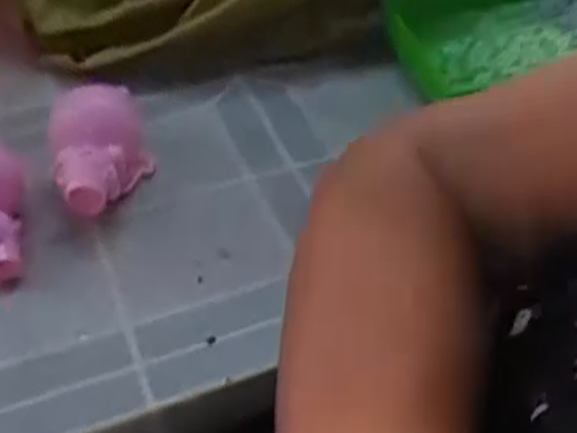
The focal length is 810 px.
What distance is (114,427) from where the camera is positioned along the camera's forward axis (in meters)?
0.40

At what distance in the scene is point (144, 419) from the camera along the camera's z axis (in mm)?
404

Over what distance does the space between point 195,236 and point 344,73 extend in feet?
0.53

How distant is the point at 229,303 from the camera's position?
1.502 ft

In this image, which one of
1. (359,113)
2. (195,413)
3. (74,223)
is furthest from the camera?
(359,113)

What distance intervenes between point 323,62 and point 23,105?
0.21 metres

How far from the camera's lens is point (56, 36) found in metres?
0.58

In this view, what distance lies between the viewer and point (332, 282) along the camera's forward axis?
238 mm

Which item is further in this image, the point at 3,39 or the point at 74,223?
the point at 3,39

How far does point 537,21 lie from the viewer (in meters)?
0.56

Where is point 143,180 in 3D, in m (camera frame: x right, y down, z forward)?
(-0.091, -0.022, 0.505)

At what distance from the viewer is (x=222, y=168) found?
0.52m

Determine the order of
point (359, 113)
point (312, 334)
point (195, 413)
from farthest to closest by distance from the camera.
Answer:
point (359, 113), point (195, 413), point (312, 334)

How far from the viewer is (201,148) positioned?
0.52 meters

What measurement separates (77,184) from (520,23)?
0.32m

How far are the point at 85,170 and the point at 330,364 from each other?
0.27 metres

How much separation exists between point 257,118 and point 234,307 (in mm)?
144

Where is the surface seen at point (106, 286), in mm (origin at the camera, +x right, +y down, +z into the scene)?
(-102, 39, 453)

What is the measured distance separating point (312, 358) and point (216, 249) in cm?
24.6

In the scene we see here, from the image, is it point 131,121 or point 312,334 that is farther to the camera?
point 131,121

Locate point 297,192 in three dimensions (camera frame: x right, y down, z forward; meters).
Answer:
(0.005, -0.015, 0.514)

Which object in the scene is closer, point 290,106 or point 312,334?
point 312,334

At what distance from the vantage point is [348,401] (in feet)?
0.72
